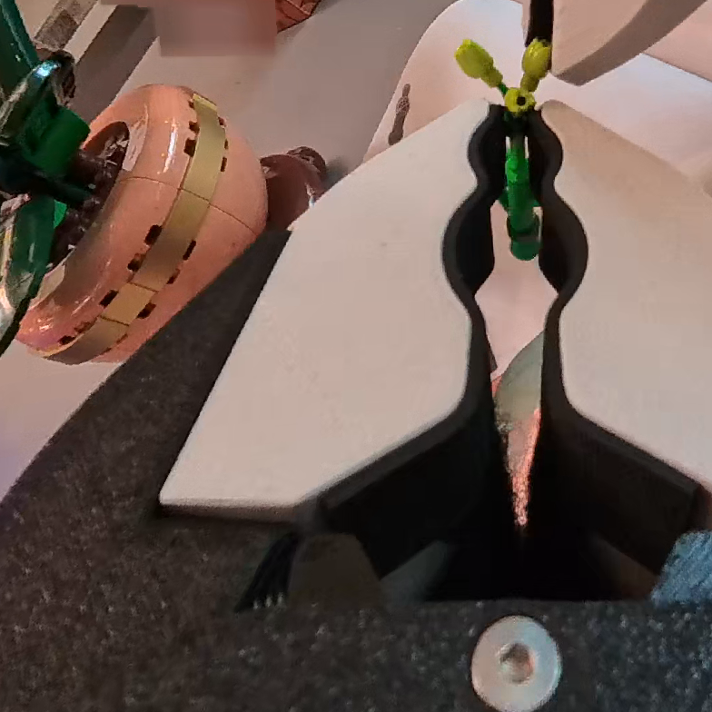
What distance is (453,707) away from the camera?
55mm

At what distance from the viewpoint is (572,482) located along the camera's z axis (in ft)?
0.26

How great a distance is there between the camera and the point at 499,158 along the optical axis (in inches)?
4.49

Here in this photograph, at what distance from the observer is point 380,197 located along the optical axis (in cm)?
10.1

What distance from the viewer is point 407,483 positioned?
0.241ft

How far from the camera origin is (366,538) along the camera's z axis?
0.07 m

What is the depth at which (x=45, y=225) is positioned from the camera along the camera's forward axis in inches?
7.39
